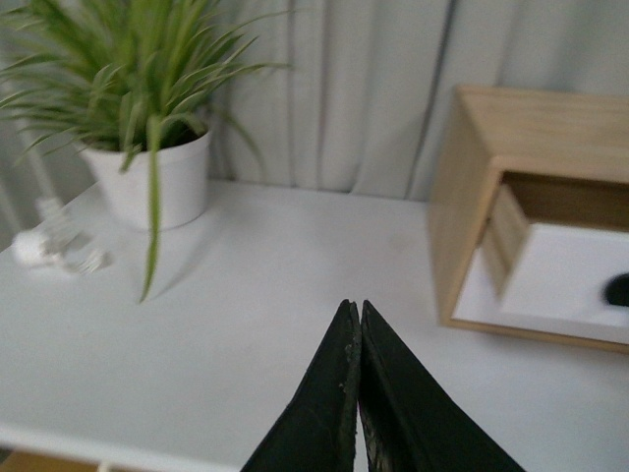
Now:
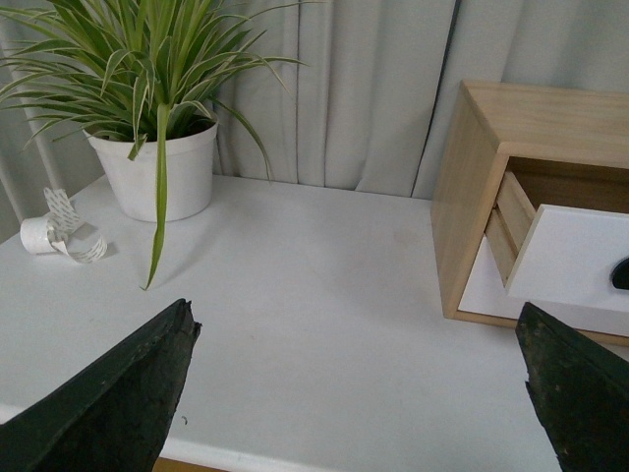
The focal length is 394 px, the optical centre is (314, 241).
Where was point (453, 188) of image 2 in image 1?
[448, 194]
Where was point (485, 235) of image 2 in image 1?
[479, 246]
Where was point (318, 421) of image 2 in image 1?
hidden
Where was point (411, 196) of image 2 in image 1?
[407, 198]
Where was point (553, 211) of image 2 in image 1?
[544, 231]
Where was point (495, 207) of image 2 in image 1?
[489, 220]
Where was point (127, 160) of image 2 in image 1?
[119, 173]
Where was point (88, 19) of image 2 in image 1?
[77, 31]
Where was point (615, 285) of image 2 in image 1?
[609, 301]
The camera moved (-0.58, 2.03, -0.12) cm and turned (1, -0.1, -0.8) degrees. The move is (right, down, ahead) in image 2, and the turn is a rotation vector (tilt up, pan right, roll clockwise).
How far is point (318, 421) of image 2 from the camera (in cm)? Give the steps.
Match in image 1: hidden, so can't triangulate
Estimated depth ≈ 33.9 cm
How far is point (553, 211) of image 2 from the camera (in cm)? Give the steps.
Match in image 1: (544, 231)
Lens distortion: small
Without the rotation = (544, 231) rotated by (-1, 0.1, 0.8) degrees = (545, 241)
Shift in y = 241 - 211 = 30 px
Pixels from centre = 241 - 241 = 0 px
Depth = (focal length × move down - pixels from centre × move ahead) / shift = (394 × 2.03 - 0 × (-0.12)) / 30 = (799.82 - 0) / 30 = 799.82 / 30 = 26.7 cm
